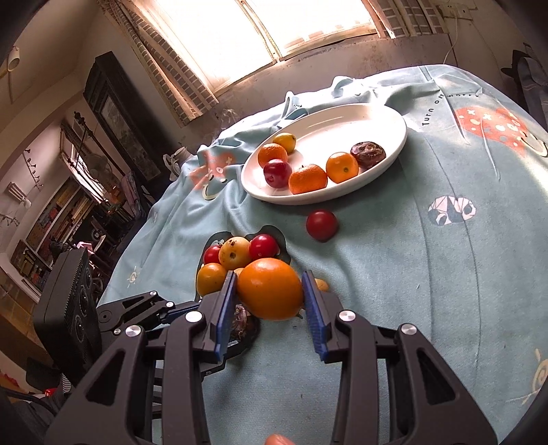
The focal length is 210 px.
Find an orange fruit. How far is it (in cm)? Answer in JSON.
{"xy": [269, 286], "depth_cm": 10.4}
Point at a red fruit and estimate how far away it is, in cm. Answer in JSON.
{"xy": [322, 224], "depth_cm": 19.3}
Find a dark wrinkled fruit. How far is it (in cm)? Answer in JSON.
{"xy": [368, 153], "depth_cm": 21.0}
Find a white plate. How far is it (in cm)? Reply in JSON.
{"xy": [322, 133], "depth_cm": 34.4}
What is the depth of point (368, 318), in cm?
12.9
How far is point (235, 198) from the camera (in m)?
0.34
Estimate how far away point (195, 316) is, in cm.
7.8
